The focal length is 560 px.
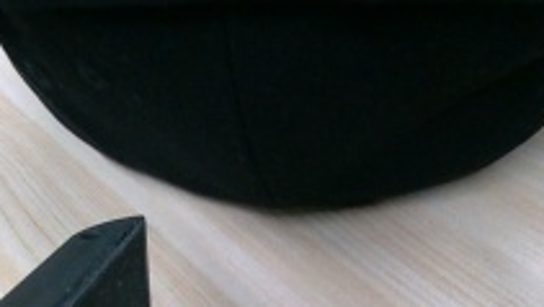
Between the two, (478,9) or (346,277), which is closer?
(478,9)

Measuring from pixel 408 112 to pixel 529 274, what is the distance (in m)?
0.055

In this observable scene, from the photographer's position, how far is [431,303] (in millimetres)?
137

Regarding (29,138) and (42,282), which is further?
(29,138)

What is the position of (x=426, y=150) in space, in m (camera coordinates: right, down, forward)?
(0.040, -0.001, 0.144)

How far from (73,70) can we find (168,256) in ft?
0.178

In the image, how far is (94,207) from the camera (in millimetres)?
171

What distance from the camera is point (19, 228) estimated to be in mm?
168

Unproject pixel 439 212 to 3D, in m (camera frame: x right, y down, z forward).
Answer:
(0.048, 0.017, 0.156)

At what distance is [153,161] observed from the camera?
167mm

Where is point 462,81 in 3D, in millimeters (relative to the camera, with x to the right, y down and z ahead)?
(43, -16, 125)

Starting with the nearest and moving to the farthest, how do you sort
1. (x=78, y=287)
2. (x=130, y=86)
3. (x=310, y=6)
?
1. (x=78, y=287)
2. (x=310, y=6)
3. (x=130, y=86)

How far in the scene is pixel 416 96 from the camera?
12.6 cm

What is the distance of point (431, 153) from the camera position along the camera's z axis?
14.6 centimetres

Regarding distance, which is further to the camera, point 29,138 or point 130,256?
point 29,138

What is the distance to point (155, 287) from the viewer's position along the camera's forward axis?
14.8cm

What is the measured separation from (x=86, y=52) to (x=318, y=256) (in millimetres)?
77

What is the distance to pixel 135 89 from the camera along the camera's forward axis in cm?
13.5

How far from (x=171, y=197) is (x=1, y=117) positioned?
0.258 feet

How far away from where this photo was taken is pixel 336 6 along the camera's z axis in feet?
0.367

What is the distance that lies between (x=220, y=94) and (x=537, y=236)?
9.3 cm

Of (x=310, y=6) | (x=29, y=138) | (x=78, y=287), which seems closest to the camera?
(x=78, y=287)

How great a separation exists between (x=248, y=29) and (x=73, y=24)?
4.0 centimetres
